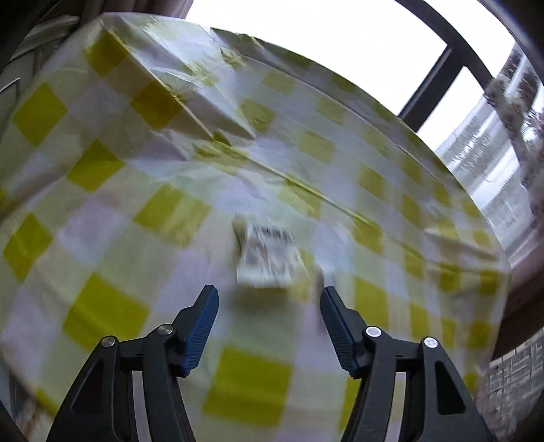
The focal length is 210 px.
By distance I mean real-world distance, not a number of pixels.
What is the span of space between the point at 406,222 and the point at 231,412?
377mm

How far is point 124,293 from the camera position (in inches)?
4.59

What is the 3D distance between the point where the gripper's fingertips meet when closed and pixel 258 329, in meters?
0.038

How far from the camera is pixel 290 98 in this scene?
12.48 inches

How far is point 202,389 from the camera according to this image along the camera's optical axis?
0.336 feet

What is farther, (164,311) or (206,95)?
(206,95)

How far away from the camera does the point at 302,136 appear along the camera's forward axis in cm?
30.5

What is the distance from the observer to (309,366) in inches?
5.43

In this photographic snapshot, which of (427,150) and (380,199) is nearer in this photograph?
(380,199)

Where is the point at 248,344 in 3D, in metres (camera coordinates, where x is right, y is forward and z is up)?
(-0.015, 0.134, -0.078)

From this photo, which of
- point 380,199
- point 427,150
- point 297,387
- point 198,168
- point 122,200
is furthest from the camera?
point 427,150

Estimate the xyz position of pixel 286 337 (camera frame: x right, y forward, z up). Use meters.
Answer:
(0.013, 0.147, -0.080)

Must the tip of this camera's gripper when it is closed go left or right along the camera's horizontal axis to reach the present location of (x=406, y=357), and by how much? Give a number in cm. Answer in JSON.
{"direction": "right", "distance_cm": 5.6}

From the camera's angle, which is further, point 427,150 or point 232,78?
point 427,150

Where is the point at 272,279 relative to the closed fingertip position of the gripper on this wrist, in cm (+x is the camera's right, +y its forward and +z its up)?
(0.2, 1.7, 0.2)

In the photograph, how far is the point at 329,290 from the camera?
108 millimetres

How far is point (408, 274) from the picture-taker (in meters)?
0.263

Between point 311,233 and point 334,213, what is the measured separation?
60 mm

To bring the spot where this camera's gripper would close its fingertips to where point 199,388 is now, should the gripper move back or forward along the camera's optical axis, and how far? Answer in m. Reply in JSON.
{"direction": "back", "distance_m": 0.029}

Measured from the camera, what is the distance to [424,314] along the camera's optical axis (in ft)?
0.759

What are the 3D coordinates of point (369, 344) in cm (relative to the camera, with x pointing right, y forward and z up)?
(4.0, 6.9, -4.4)

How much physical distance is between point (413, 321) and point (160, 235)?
0.309 metres

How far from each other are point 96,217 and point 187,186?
9.6cm

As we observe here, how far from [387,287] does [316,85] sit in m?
0.384

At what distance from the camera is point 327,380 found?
0.135 meters

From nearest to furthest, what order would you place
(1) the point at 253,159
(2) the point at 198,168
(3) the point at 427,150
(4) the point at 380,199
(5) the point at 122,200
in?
(5) the point at 122,200, (2) the point at 198,168, (1) the point at 253,159, (4) the point at 380,199, (3) the point at 427,150
